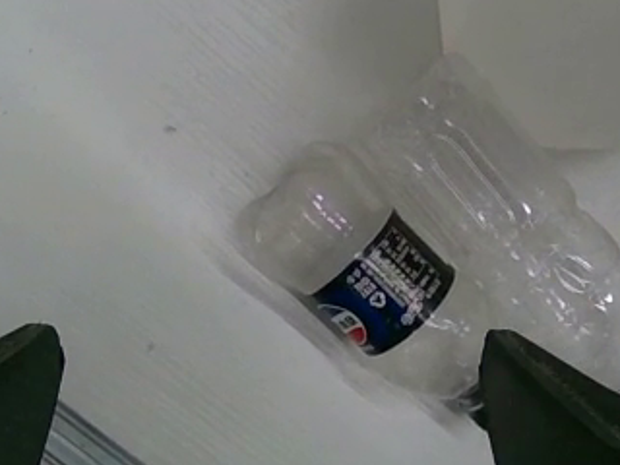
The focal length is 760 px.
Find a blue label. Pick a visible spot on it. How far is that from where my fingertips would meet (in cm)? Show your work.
Where the fingertips would meet: pixel (265, 345), depth: about 14.9 cm
Blue label: pixel (392, 289), depth: about 32.0 cm
Forward = object depth - fingertip depth = 32.0 - 14.9 = 17.1 cm
Right of the fingertips: about 4.7 cm
Down from the fingertips: about -0.4 cm
Distance = sqrt(forward^2 + right^2 + down^2) = sqrt(17.1^2 + 4.7^2 + (-0.4)^2) = 17.7 cm
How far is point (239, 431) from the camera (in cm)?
37.1
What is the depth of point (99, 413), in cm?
36.2
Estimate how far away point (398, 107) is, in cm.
36.8
